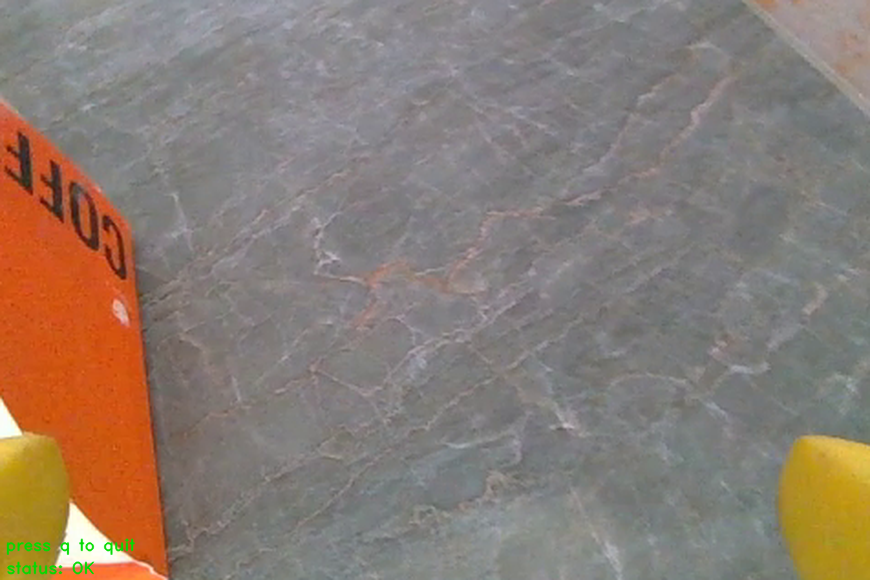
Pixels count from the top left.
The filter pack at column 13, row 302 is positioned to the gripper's left.
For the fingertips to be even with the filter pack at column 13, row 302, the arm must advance 3.0 inches.
